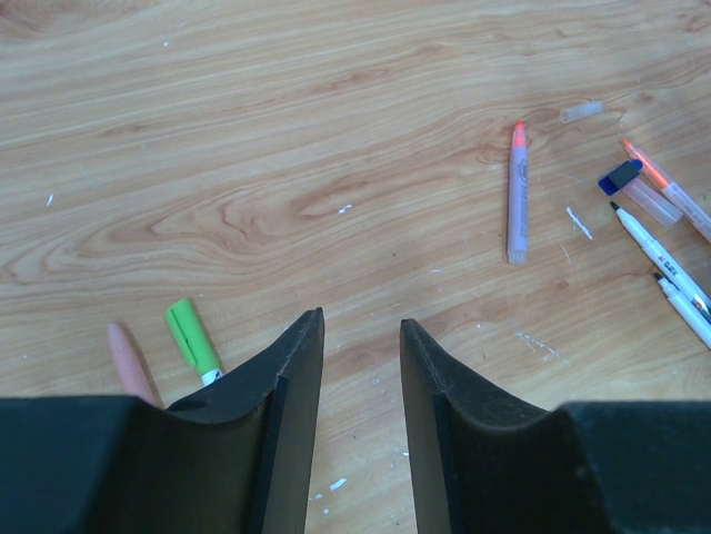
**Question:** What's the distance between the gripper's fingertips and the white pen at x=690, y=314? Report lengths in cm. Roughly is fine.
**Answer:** Approximately 24 centimetres.

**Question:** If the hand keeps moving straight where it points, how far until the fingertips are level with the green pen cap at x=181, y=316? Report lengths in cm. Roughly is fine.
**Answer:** Approximately 4 centimetres.

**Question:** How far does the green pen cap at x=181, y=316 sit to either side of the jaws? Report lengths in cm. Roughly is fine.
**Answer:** Left by 9 centimetres.

